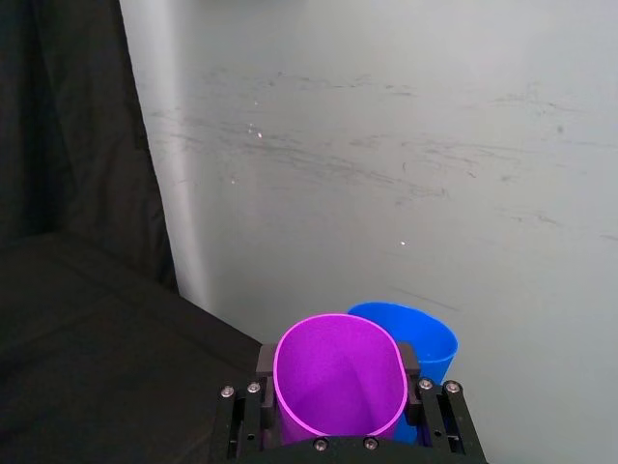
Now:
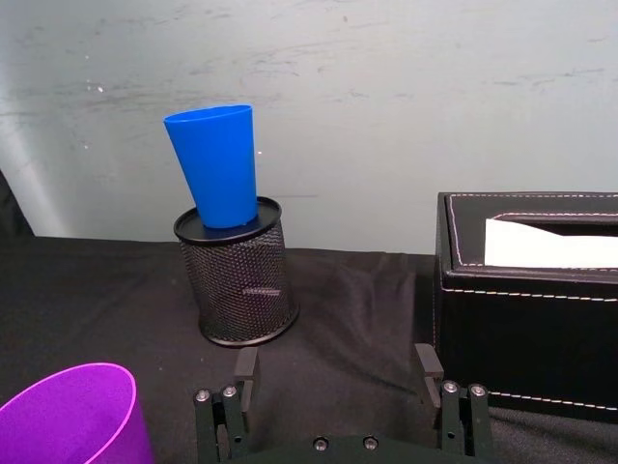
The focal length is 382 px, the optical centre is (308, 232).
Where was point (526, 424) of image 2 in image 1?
out of view
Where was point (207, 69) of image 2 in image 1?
[370, 143]
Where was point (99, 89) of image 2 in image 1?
[259, 134]
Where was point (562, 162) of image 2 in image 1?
out of view
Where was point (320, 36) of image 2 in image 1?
[517, 141]
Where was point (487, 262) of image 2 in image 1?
out of view
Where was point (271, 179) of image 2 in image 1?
[407, 273]
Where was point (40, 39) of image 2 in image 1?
[220, 79]
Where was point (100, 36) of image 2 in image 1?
[273, 87]
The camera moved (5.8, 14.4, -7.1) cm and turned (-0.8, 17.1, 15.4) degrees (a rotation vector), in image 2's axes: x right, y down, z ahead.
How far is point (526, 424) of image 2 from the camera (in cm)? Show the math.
In image 1: out of view, so can't triangulate
Depth ≈ 21.6 cm
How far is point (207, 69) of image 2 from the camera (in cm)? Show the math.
In image 1: (370, 143)
Lens distortion: small
Without the rotation = (370, 143) rotated by (0.8, -17.1, -15.4) degrees = (230, 139)
Disparity in y = 139 − 69 = 70 px
Pixels from centre = 139 − 232 = -93 px
Depth = (focal length × move down − pixels from centre × move ahead) / disparity = (382 × 14.4 − (-93) × (-7.1)) / 70 = (5500.8 − 660.3) / 70 = 4840.5 / 70 = 69.2 cm
